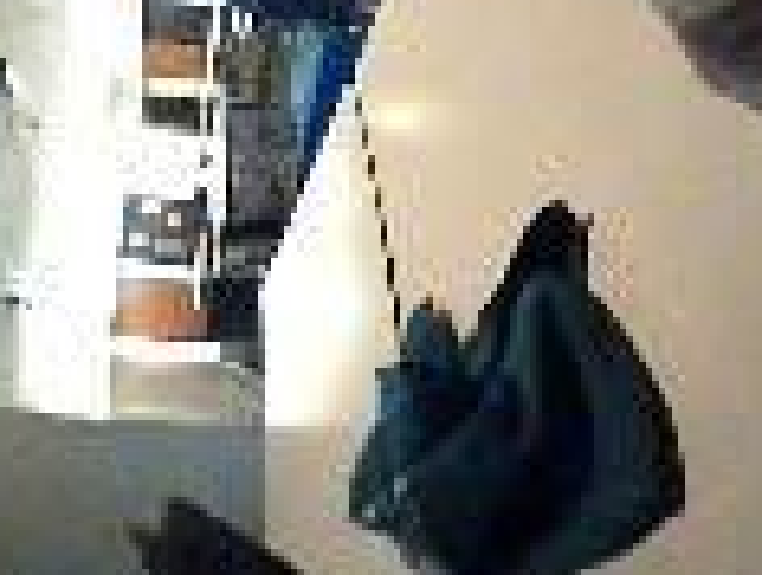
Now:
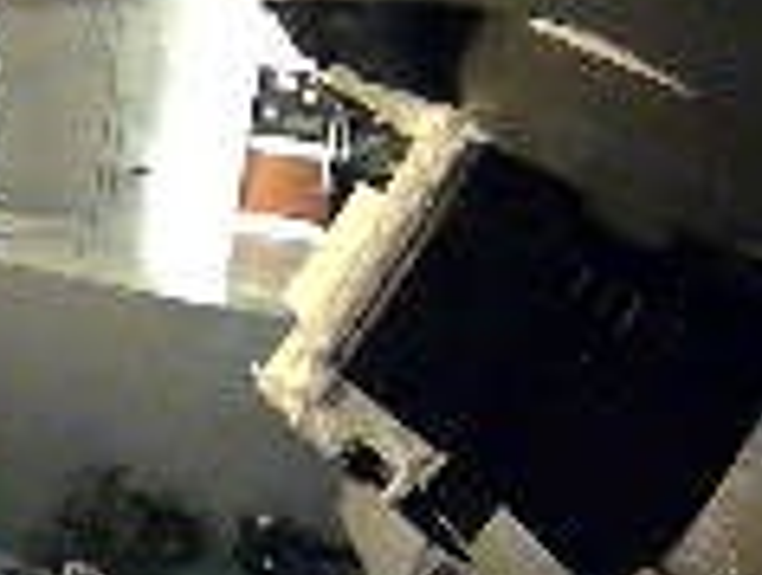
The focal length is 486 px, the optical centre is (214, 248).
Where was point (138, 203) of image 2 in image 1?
[13, 333]
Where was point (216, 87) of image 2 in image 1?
[86, 214]
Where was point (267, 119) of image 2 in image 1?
[136, 245]
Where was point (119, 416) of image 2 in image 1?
[17, 544]
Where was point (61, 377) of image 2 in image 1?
out of view
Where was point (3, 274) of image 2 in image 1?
out of view
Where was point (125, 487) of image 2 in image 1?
out of view
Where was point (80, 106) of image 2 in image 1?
out of view
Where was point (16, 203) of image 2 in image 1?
out of view
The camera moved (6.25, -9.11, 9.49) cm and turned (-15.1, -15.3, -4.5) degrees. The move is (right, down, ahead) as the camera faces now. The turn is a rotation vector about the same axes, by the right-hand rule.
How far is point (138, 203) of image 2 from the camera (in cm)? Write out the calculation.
Match in image 1: (13, 333)
Lens distortion: too large to triangulate
Depth by eye ≈ 501.8 cm
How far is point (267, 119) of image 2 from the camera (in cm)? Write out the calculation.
Match in image 1: (136, 245)
Lens distortion: small
Corrected for the turn = (136, 245) rotated by (15.1, 15.3, 4.5) degrees = (273, 112)
Parallax in y = 112 - 119 = -7 px, too small to triangulate
Depth by eye ≈ 536.7 cm
